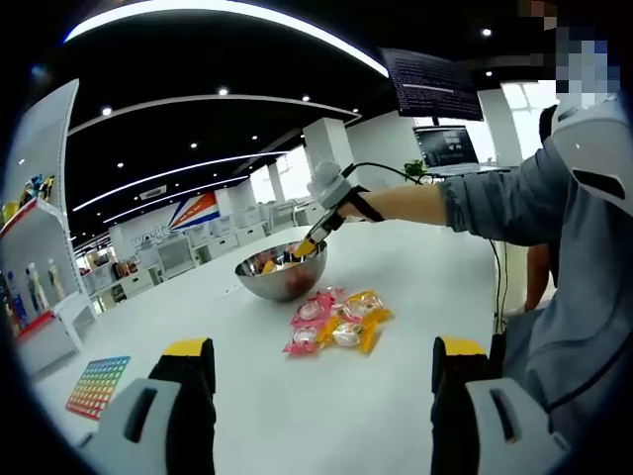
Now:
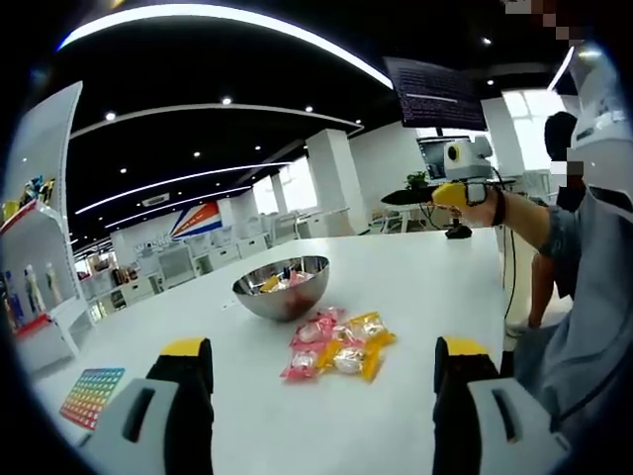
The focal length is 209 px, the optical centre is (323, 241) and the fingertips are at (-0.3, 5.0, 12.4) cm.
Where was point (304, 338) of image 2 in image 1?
[304, 316]
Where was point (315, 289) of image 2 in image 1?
[314, 270]
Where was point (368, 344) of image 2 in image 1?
[365, 320]
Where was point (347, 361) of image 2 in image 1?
[346, 335]
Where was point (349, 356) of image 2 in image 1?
[347, 331]
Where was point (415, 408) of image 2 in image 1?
[413, 384]
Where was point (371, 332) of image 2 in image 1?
[367, 309]
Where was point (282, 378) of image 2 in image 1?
[284, 353]
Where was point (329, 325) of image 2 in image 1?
[328, 303]
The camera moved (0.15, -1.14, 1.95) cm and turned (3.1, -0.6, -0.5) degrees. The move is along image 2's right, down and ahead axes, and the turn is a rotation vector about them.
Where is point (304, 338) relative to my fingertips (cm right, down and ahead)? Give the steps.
Match in image 1: (304, 316)
Lens distortion: small
With the camera's turn undone = (304, 316) rotated by (-3.1, 0.6, 0.5) degrees = (305, 329)
Parallax in y = 329 - 338 = -9 px, too small to triangulate
Depth ≈ 29.4 cm
Right of the camera ≈ -3.0 cm
Down from the camera ≈ 14.9 cm
From the fingertips = (right, down, depth) - fingertips = (-3.0, 14.9, 29.4) - (-0.3, 5.0, 12.4) = (-2.7, 9.9, 17.0) cm
Between the fingers? no
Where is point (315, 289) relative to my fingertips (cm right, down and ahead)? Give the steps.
Match in image 1: (314, 270)
Lens distortion: small
With the camera's turn undone = (314, 270) rotated by (-3.1, 0.6, 0.5) degrees = (316, 282)
Parallax in y = 282 - 289 = -7 px, too small to triangulate
Depth ≈ 35.1 cm
Right of the camera ≈ -1.5 cm
Down from the camera ≈ 8.2 cm
From the fingertips = (right, down, depth) - fingertips = (-1.5, 8.2, 35.1) - (-0.3, 5.0, 12.4) = (-1.2, 3.2, 22.7) cm
Between the fingers? no
